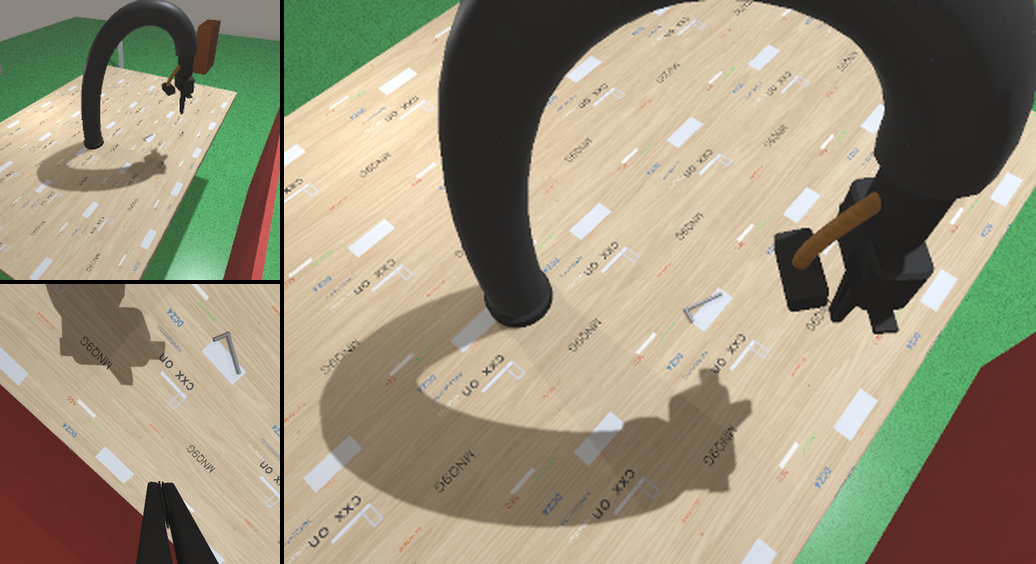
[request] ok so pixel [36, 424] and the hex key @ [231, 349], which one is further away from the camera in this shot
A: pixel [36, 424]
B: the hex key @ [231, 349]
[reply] A
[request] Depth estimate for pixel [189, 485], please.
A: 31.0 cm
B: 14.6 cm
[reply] A
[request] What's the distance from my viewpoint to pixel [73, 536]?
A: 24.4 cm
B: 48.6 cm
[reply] B
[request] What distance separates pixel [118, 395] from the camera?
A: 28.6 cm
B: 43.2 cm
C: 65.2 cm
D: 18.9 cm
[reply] A
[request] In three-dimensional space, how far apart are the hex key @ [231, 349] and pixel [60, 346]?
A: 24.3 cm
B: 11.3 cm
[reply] A
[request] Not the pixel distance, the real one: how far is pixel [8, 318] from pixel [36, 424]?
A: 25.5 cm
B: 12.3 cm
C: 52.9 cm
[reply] C
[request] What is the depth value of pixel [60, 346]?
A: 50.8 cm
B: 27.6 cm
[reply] B
